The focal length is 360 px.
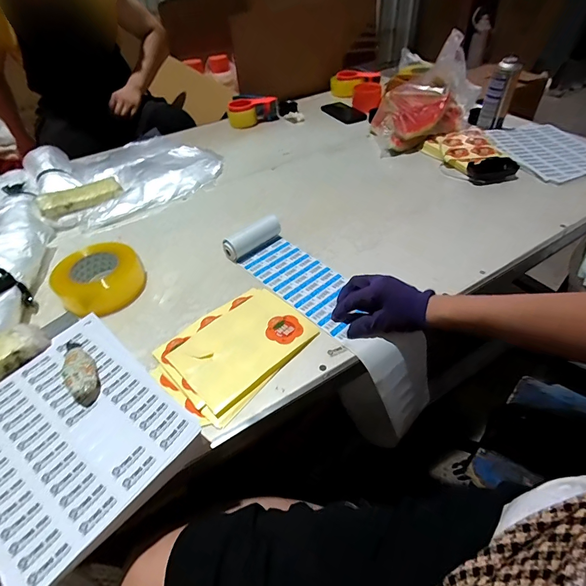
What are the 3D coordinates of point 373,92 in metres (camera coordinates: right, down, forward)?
(0.257, -0.641, 1.140)

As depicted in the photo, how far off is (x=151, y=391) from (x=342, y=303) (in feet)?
0.928

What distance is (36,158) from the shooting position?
2.870 feet

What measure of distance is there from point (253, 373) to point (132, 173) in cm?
63.9

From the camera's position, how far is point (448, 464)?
0.829 metres

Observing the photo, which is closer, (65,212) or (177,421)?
(177,421)

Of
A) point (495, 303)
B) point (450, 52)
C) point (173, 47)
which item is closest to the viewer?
point (495, 303)

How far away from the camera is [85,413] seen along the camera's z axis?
42.2cm

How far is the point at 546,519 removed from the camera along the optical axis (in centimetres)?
32.0

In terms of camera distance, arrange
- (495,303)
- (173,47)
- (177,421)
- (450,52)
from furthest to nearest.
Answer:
(173,47) → (450,52) → (495,303) → (177,421)

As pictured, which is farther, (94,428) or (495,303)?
(495,303)

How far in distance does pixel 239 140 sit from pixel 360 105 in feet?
1.455

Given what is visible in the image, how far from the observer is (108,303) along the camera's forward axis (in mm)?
593

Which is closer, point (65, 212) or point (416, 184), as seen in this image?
point (65, 212)

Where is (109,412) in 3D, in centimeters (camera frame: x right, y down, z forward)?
(-21.7, 14.1, 42.1)

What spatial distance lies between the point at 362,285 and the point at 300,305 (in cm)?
11.0

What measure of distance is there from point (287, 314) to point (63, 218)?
0.558 m

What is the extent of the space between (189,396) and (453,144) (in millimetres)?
864

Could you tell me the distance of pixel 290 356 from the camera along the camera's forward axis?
1.623 feet

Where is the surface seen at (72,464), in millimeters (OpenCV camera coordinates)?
(-237, 184, 382)

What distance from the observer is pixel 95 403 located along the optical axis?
0.431 m

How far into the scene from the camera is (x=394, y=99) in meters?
0.928

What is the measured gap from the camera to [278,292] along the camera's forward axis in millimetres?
599
